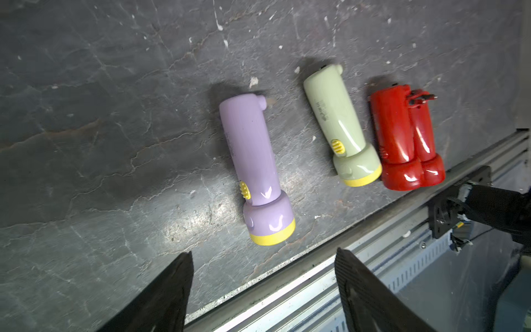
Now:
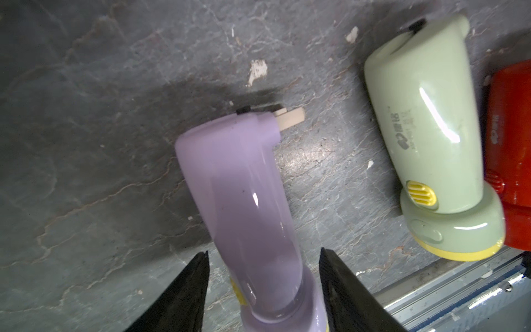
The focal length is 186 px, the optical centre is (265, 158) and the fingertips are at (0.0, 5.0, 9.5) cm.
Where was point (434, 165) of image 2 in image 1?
[338, 127]
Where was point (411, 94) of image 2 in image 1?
[322, 91]
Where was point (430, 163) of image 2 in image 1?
[337, 127]
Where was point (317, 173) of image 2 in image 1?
[284, 139]
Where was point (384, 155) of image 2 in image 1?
[320, 133]
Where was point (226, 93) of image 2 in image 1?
[238, 90]
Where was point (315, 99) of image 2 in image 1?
[281, 98]
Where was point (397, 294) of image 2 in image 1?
[346, 242]
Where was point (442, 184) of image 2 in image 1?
[344, 138]
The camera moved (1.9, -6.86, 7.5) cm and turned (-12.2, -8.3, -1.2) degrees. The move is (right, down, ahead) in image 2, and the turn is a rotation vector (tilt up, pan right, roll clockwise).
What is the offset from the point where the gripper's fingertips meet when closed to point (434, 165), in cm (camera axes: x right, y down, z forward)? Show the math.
In image 1: (338, 127)
Lens distortion: small
With the camera's turn undone = (338, 127) rotated by (12.2, 8.3, 1.2) degrees = (378, 82)
Parallax in y = 82 − 165 = -83 px
Pixels from centre = 82 − 158 = -76 px
Depth = (focal length × move down − pixels from centre × move ahead) ÷ parallax = (186 × (-6.86) − (-76) × 7.5) ÷ (-83) = (-1275.96 − (-570)) ÷ (-83) = -705.96 ÷ (-83) = 8.5 cm
Right of the camera = (x − centre x) × depth ÷ focal length = (434 − 265) × 8.5 ÷ 186 = 7.7 cm
Down from the camera = (y − centre y) × depth ÷ focal length = (165 − 158) × 8.5 ÷ 186 = 0.3 cm
From the fingertips = (right, down, depth) − fingertips = (7.7, 0.3, 8.5) − (0.0, 5.0, 9.5) = (7.7, -4.7, -1.0) cm
Between the fingers? no
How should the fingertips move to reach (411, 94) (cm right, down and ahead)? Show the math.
In image 1: (322, 91)
Lens distortion: small, but non-square pixels can throw off triangulation
Depth ≈ 8.0 cm
Right of the camera = (x − centre x) × depth ÷ focal length = (411 − 265) × 8.0 ÷ 186 = 6.3 cm
Down from the camera = (y − centre y) × depth ÷ focal length = (94 − 158) × 8.0 ÷ 186 = -2.8 cm
From the fingertips = (right, down, depth) − fingertips = (6.3, -2.8, 8.0) − (0.0, 5.0, 9.5) = (6.3, -7.8, -1.5) cm
Between the fingers? no
